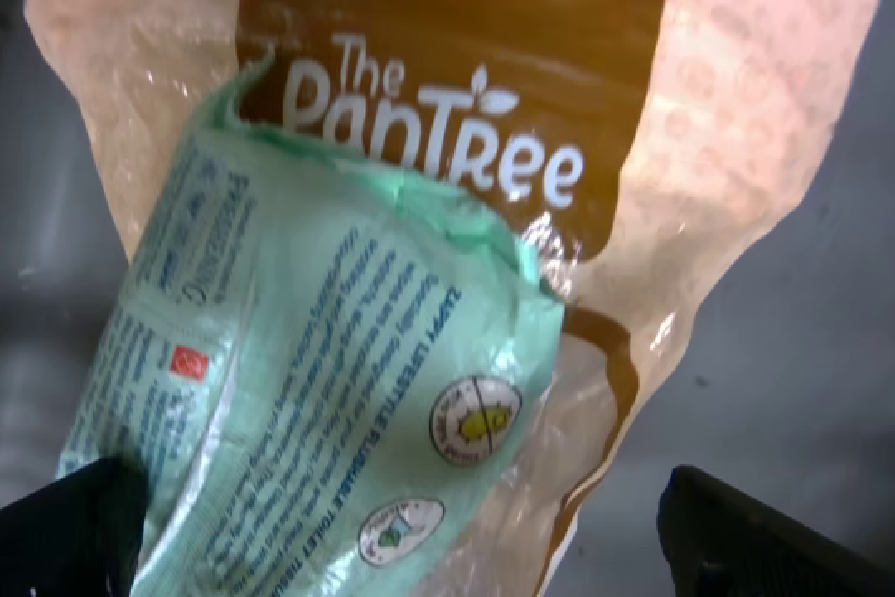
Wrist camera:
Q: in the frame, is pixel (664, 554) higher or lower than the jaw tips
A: lower
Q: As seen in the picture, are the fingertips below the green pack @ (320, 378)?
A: yes
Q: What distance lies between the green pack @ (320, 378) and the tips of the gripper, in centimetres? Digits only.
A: 3.0
